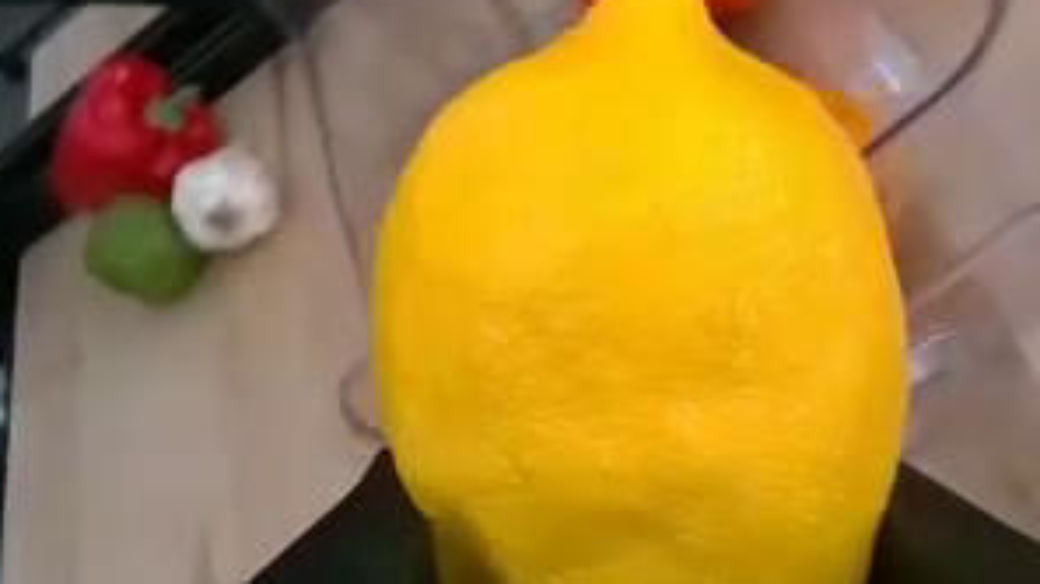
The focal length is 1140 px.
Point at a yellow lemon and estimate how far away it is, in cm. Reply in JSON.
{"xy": [642, 358], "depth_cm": 8.0}
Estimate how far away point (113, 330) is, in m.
0.53
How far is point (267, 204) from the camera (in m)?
0.49
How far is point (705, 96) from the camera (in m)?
0.08
